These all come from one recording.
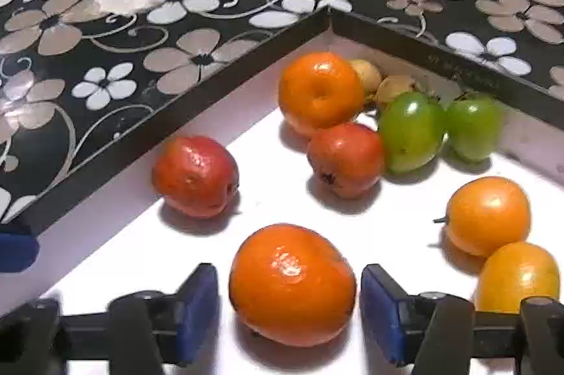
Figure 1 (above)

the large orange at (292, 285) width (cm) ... 4.0
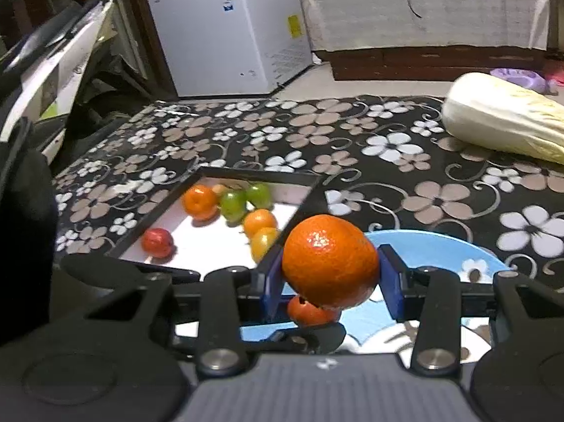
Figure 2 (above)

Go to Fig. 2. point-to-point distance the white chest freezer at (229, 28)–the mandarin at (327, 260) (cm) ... 201.0
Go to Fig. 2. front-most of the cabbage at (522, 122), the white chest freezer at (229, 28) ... cabbage
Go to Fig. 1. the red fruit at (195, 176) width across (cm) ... 3.5
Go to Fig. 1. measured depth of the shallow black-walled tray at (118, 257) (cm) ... 18.9
